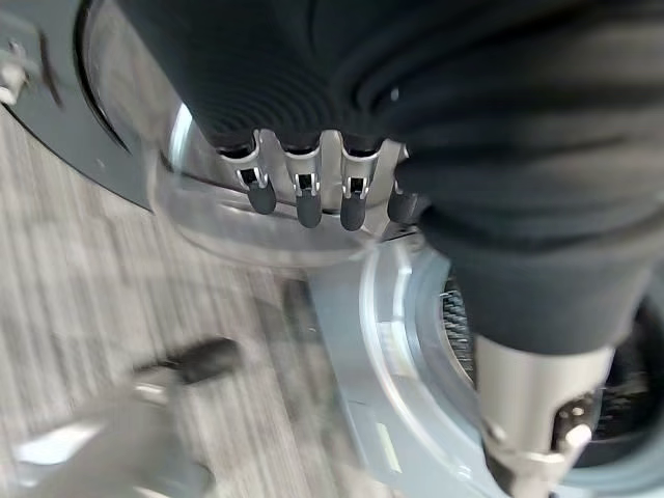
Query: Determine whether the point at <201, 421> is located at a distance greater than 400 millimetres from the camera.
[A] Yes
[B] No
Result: A
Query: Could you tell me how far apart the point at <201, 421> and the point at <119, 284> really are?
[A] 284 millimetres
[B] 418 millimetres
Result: A
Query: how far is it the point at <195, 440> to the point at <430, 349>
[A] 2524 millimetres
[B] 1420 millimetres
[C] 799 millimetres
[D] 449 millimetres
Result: D
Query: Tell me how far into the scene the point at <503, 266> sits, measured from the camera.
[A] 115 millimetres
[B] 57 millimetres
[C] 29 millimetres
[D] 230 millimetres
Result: B
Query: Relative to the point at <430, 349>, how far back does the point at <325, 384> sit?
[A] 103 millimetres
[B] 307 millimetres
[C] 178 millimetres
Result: B
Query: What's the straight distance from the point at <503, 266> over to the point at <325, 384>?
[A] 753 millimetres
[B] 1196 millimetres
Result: A
